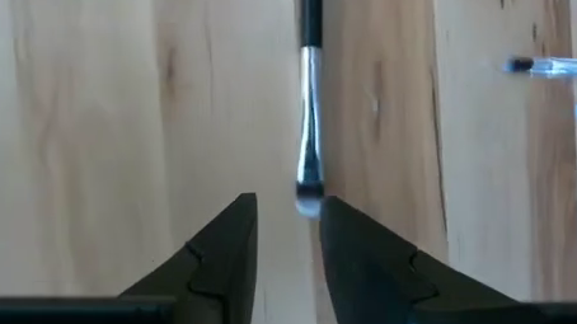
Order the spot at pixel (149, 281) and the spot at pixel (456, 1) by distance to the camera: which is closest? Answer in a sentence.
Measured from the camera, the closer of the spot at pixel (149, 281) and the spot at pixel (456, 1) is the spot at pixel (149, 281).

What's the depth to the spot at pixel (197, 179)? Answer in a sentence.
The range from the camera to the spot at pixel (197, 179) is 12.5 centimeters.

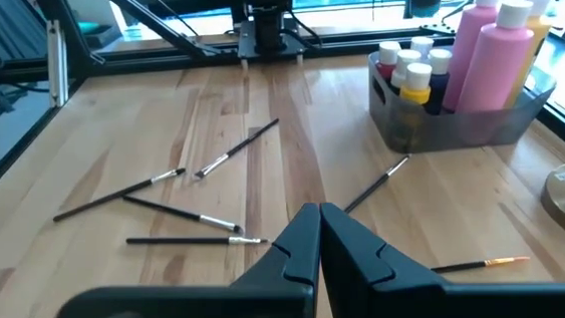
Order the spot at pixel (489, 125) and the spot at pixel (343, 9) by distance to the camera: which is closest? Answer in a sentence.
Measured from the camera, the closer of the spot at pixel (489, 125) and the spot at pixel (343, 9) is the spot at pixel (489, 125).

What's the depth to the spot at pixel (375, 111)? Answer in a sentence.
The range from the camera to the spot at pixel (375, 111) is 44.2 centimeters.

